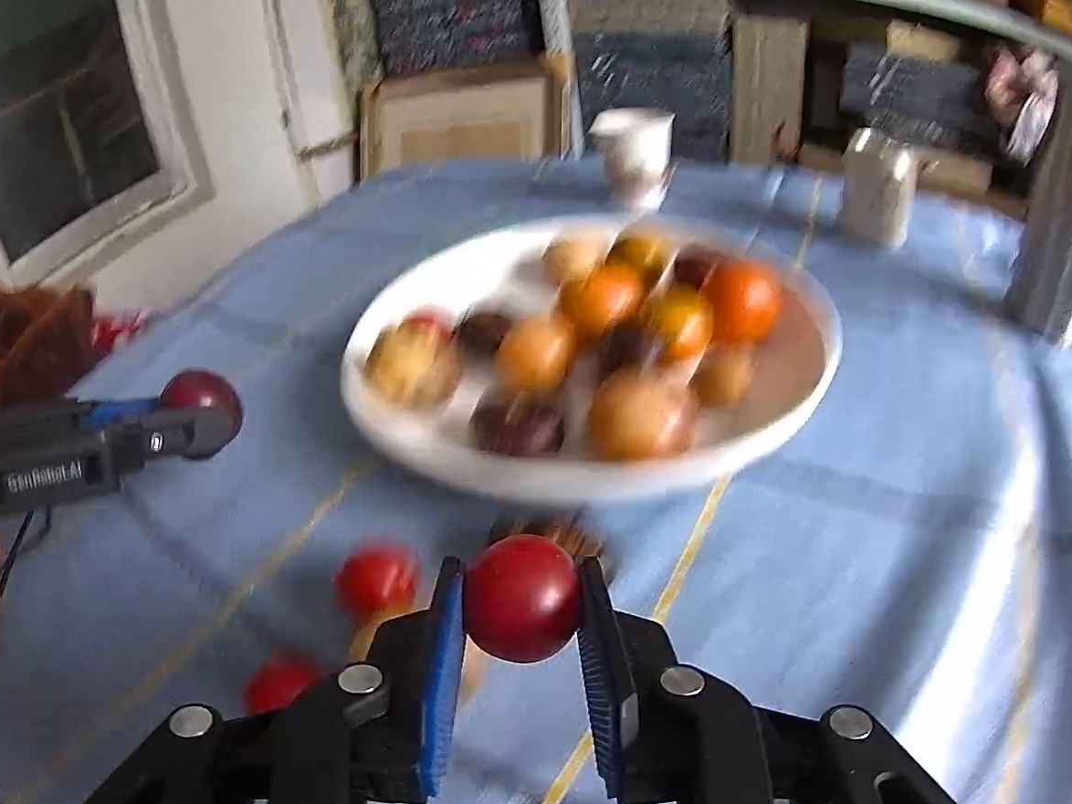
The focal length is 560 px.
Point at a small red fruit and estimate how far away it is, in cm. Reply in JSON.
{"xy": [522, 611], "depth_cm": 10.7}
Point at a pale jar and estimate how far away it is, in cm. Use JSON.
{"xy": [877, 190], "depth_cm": 35.9}
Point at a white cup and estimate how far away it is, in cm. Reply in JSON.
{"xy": [632, 158], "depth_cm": 46.2}
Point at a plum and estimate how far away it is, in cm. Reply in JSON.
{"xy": [203, 400], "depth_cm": 21.5}
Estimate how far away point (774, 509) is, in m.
0.219
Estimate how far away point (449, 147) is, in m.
1.355
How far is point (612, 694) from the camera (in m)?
0.076
